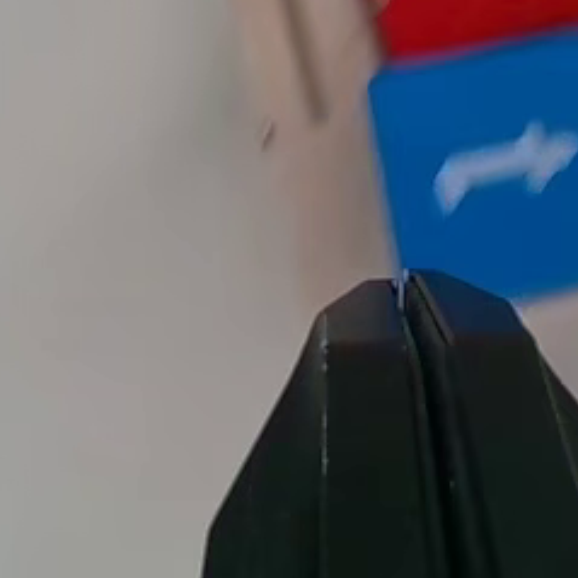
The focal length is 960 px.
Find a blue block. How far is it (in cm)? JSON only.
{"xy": [516, 187], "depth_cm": 11.3}
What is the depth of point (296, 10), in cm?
13.3
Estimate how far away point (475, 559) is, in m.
0.061
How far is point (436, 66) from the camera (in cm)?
11.8
